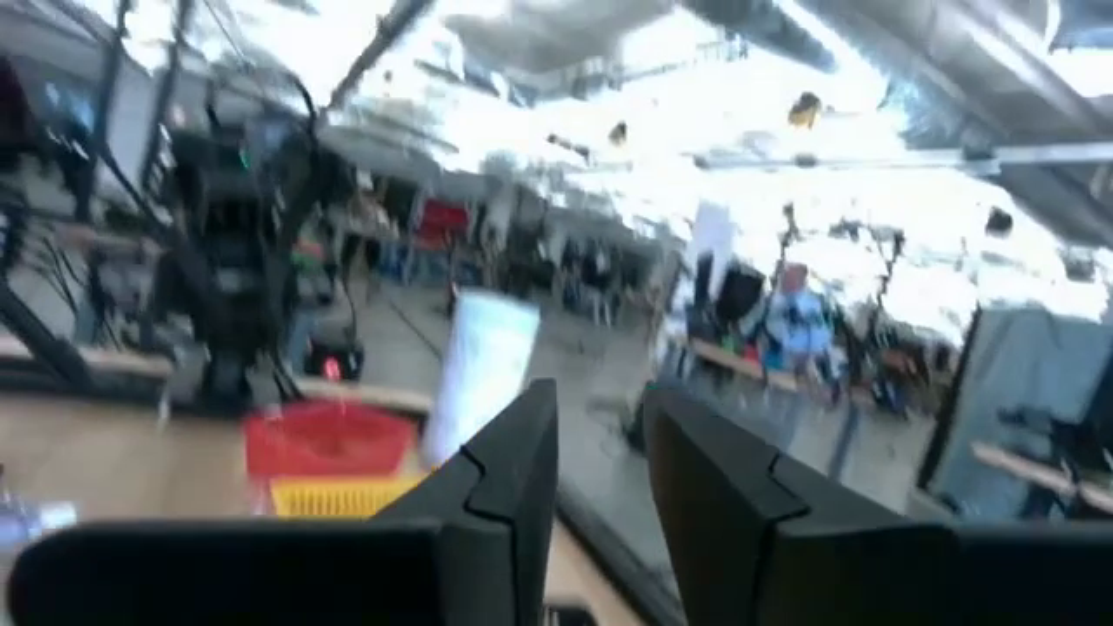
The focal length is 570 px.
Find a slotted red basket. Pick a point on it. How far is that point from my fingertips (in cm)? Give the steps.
Where the fingertips would meet: at (608, 407), depth ≈ 10.9 cm
Slotted red basket: at (326, 437), depth ≈ 64.6 cm
Forward = object depth − fingertip depth = 64.6 − 10.9 = 53.7 cm
Right of the fingertips ≈ -27.2 cm
Down from the fingertips ≈ 12.6 cm
Total distance = √(forward² + right² + down²) = √(53.7² + (-27.2)² + 12.6²) = 61.5 cm
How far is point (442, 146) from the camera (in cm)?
463.3
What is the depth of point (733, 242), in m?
4.33
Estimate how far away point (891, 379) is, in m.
4.08
